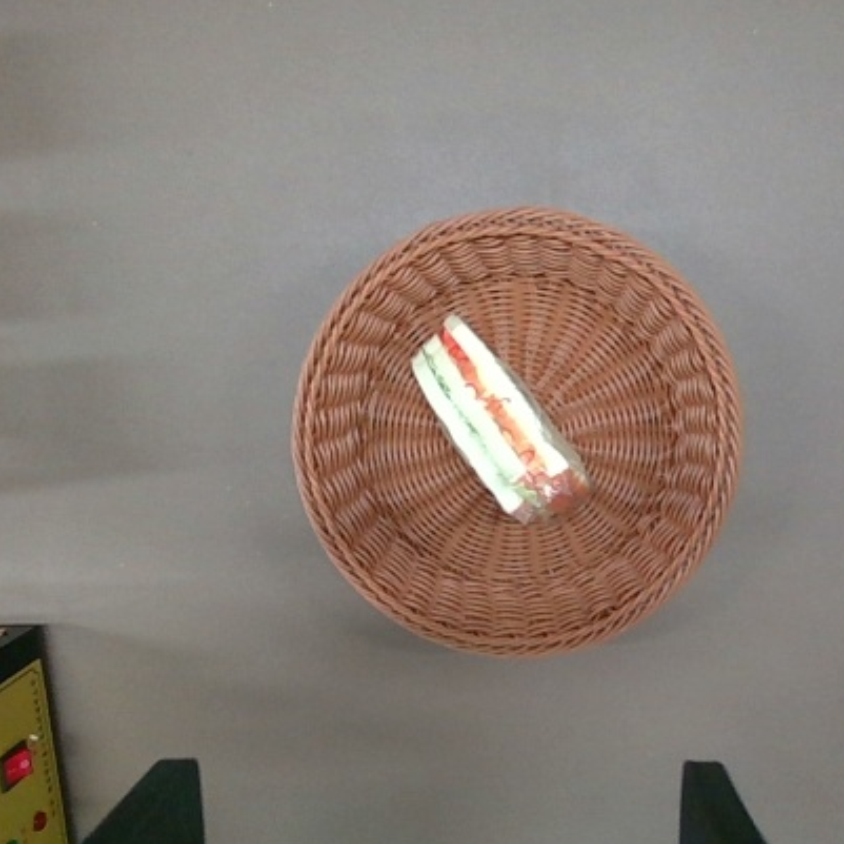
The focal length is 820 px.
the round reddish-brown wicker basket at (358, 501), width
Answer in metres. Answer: My estimate is 0.294 metres.
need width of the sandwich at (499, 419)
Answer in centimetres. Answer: 5.3 centimetres or so.
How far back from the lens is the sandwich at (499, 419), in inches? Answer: Roughly 19.0 inches from the viewpoint.
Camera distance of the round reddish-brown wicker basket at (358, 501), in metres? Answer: The round reddish-brown wicker basket at (358, 501) sits about 0.575 metres away.
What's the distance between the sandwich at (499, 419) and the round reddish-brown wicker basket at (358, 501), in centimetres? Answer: 14.4 centimetres
